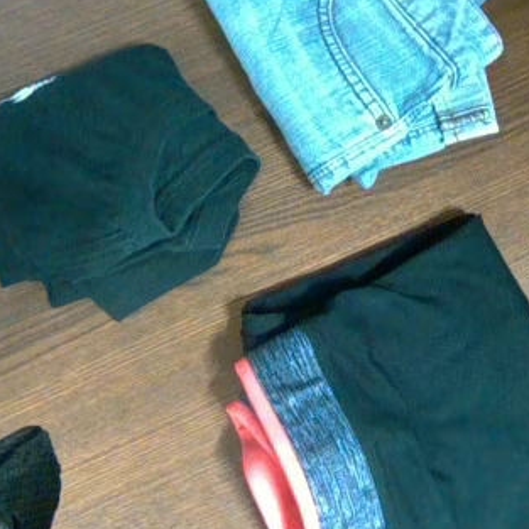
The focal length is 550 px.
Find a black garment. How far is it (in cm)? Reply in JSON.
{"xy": [109, 168], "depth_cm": 33.7}
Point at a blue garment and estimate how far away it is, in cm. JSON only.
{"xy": [364, 38], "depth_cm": 35.2}
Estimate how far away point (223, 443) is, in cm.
34.3
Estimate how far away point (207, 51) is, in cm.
38.9
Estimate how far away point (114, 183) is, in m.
0.34
